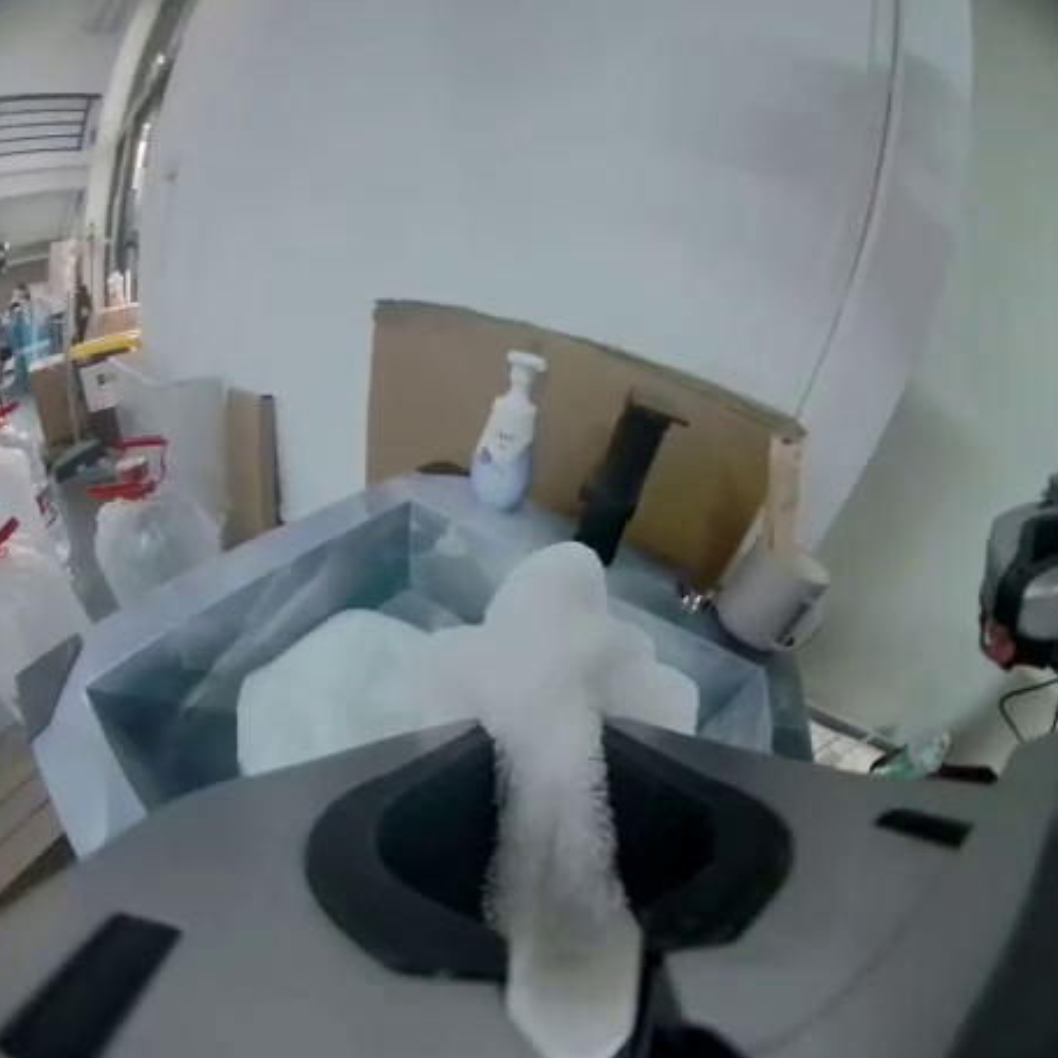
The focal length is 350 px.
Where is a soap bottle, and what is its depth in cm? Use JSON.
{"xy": [510, 438], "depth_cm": 36.1}
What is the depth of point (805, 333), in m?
0.290
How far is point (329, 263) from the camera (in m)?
0.477
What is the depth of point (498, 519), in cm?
39.6
